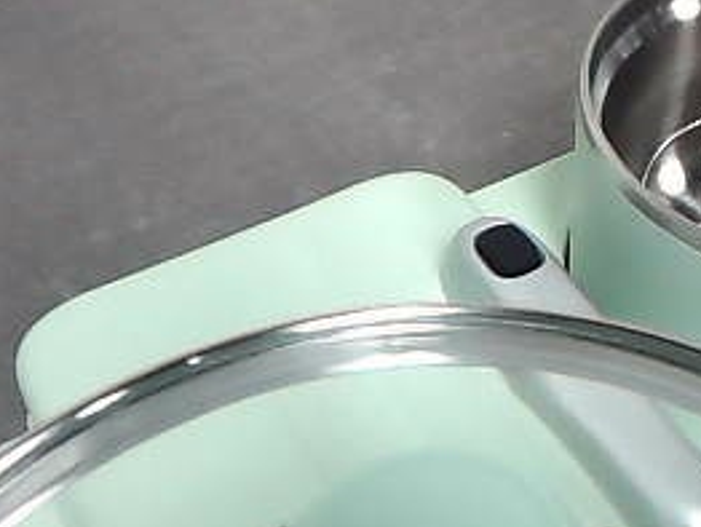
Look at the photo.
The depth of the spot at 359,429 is 36.6 centimeters.
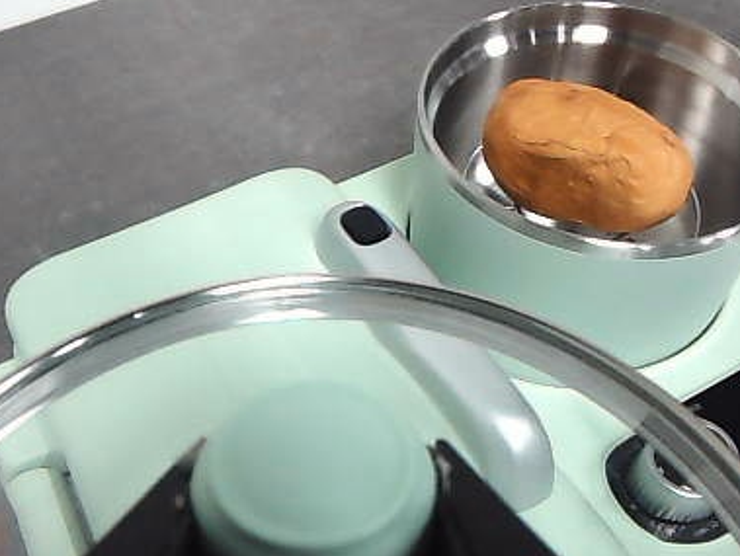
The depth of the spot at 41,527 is 33.1 centimeters.
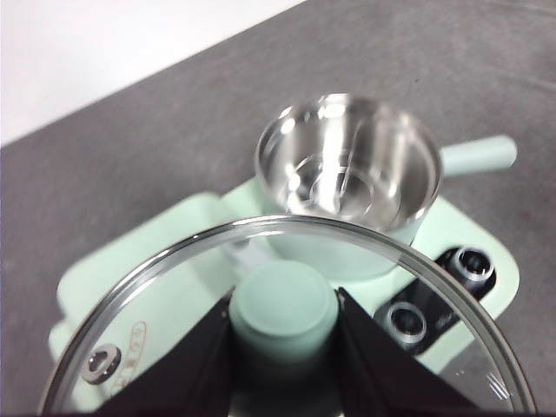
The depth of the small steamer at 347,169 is 40.1 centimeters.
